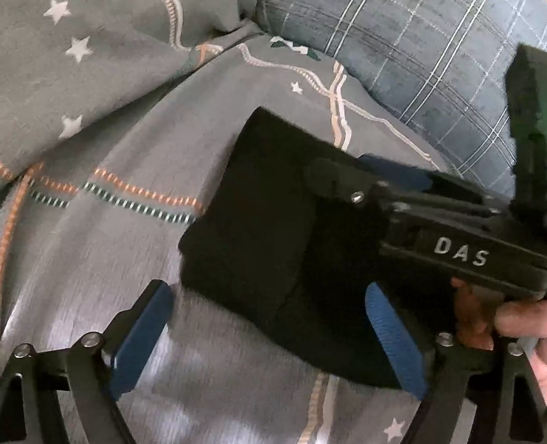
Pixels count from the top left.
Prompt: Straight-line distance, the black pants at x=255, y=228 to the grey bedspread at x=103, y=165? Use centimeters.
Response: Around 8.5 cm.

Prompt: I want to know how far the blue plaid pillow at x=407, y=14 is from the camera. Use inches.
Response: About 10.7 in.

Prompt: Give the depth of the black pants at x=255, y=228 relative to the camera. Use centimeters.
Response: Its depth is about 13.7 cm.

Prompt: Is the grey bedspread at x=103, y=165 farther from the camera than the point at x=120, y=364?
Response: Yes.

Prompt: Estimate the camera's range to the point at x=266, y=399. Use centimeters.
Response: Looks like 10.8 cm.

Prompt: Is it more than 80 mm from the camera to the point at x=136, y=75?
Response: Yes.

